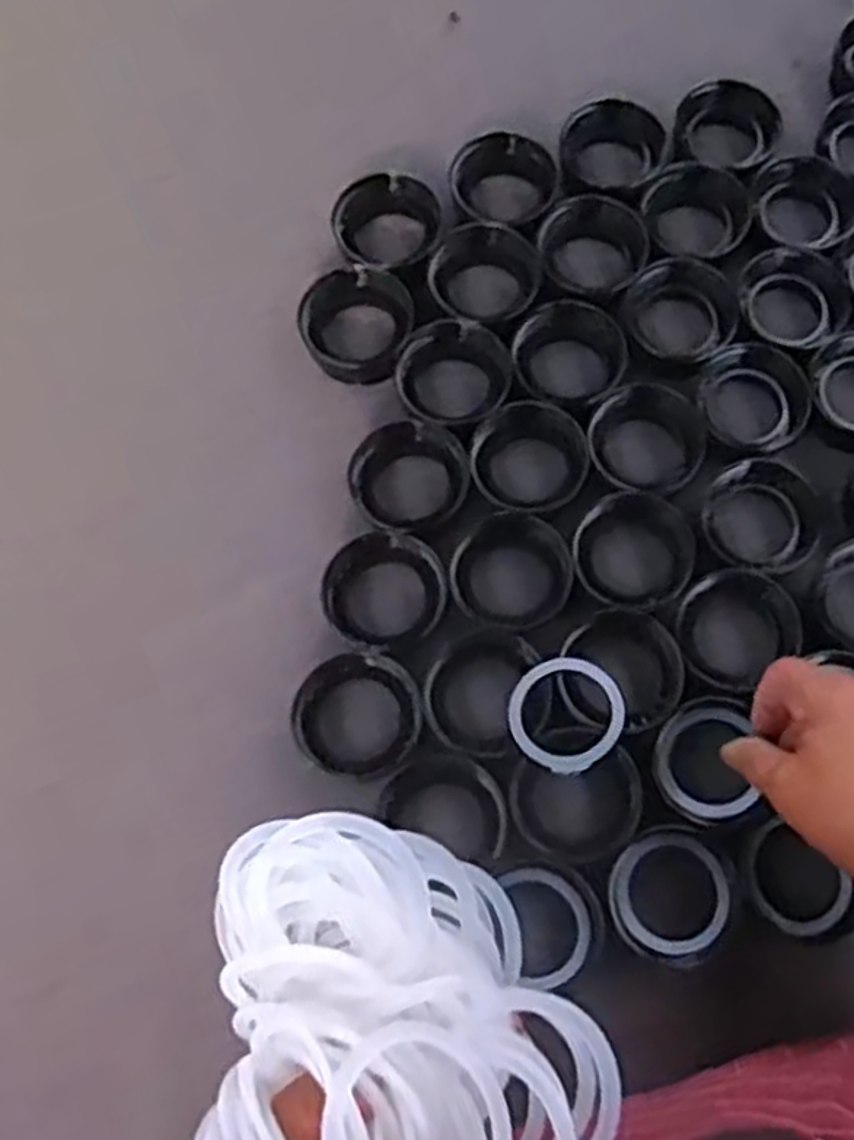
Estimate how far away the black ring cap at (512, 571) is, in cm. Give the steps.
Opposite edges: (449, 573), (574, 573)
Physical size ≈ 7.2 cm
Size in pixels = 574 − 449 = 125 px
Focal length ≈ 1030 px
Distance from the camera = focal length × physical size / size in pixels = 1030 × 7.2 / 125 = 59.3 cm
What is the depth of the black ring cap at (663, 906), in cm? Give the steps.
Opposite edges: (670, 828), (670, 964)
Physical size ≈ 7.2 cm
Size in pixels = 964 − 828 = 136 px
Distance from the camera = focal length × physical size / size in pixels = 1030 × 7.2 / 136 = 54.5 cm
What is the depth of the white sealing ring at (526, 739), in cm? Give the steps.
Opposite edges: (565, 656), (565, 775)
Physical size ≈ 6.4 cm
Size in pixels = 775 − 656 = 119 px
Distance from the camera = focal length × physical size / size in pixels = 1030 × 6.4 / 119 = 55.4 cm
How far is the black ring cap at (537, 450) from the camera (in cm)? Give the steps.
Opposite edges: (469, 456), (590, 456)
Physical size ≈ 7.2 cm
Size in pixels = 590 − 469 = 121 px
Distance from the camera = focal length × physical size / size in pixels = 1030 × 7.2 / 121 = 61.3 cm
